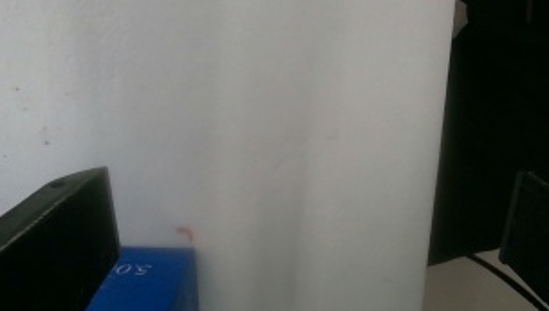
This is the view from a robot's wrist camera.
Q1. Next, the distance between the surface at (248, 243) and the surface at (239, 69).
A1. Approximately 0.101 meters

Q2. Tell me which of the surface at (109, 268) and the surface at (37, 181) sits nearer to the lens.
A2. The surface at (109, 268)

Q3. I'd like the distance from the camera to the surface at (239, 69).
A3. Approximately 0.210 meters

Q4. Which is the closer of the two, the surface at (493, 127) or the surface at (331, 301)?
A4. The surface at (331, 301)

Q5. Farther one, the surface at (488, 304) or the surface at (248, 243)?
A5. The surface at (488, 304)

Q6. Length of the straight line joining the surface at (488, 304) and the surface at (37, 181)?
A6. Approximately 1.024 meters

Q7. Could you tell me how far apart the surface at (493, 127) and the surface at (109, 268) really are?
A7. Approximately 0.342 meters

